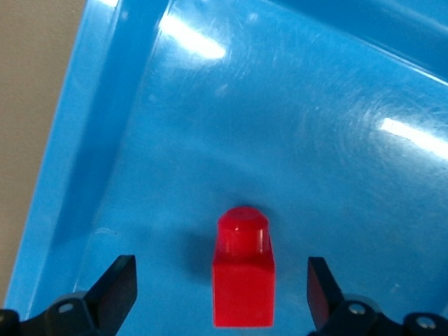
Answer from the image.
1. Break down the path from the hand to the red block seen at x=243, y=266 into its three gripper-frame parts. Answer in a sentence.
For the tool tip to get to the red block seen at x=243, y=266, move it 11 mm to the right, 12 mm up and 12 mm back.
